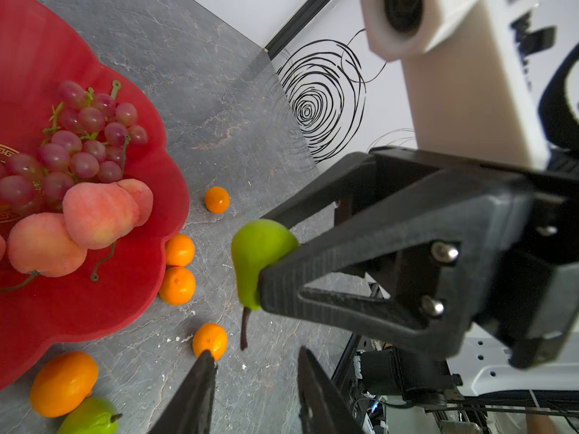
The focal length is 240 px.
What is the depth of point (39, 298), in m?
0.155
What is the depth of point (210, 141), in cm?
37.1
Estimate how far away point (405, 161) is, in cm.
10.8
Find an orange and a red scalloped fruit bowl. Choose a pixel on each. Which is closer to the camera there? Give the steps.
Orange: pixel (63, 383), depth ≈ 14.3 cm
Red scalloped fruit bowl: pixel (5, 44), depth ≈ 18.4 cm
Depths: 14.3 < 18.4
Answer: orange
